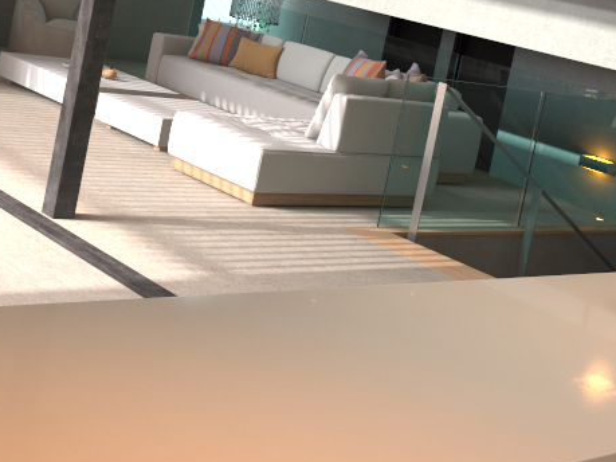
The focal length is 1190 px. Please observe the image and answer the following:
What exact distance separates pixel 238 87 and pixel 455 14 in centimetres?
200

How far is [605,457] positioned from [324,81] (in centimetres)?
887

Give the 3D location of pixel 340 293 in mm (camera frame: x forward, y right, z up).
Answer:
(2517, 69, -127)

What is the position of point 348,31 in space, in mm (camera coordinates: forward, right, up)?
(11843, 393, 1993)

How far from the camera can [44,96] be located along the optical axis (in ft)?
33.1

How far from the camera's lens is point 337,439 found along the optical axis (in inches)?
69.8

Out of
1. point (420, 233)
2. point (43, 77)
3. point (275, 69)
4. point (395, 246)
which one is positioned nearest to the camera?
point (395, 246)

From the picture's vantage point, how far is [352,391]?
1.97 m

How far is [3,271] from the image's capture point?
5.36 meters

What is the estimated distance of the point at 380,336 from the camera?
2283 millimetres

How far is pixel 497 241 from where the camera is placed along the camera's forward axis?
8148 millimetres

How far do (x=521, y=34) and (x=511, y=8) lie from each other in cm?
25

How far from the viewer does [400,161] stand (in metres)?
7.49

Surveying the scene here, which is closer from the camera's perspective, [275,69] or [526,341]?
[526,341]

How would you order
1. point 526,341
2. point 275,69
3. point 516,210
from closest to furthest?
point 526,341, point 516,210, point 275,69

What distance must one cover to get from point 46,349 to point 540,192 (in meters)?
6.51

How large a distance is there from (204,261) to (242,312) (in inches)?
149

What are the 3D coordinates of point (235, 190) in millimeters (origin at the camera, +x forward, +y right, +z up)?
(7544, -449, 260)

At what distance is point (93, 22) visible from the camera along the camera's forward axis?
19.9 feet

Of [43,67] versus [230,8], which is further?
[230,8]

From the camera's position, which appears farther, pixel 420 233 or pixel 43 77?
pixel 43 77

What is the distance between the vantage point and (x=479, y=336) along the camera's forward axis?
7.87 feet

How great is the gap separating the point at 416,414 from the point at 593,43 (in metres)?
7.49
